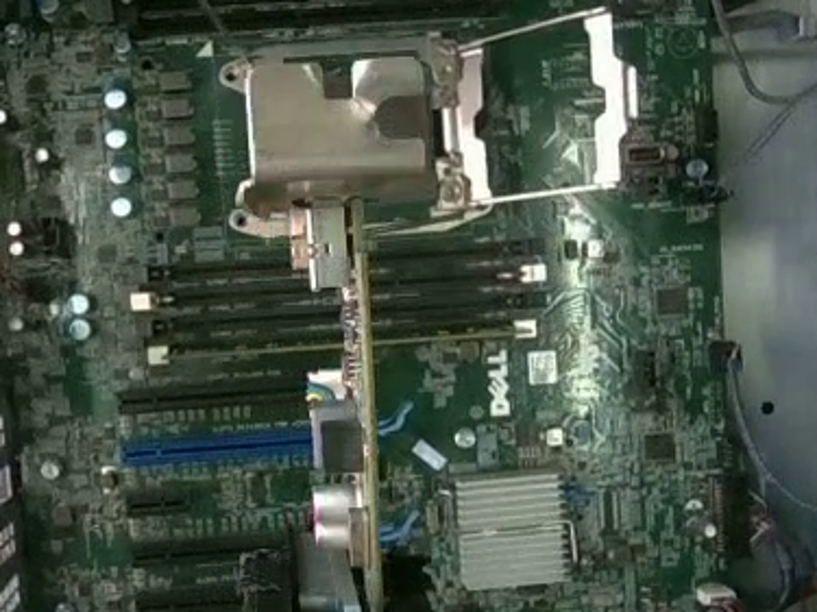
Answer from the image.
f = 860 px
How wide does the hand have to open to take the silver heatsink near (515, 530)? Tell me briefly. Width-wise, the silver heatsink near (515, 530) comes in at 45 millimeters.
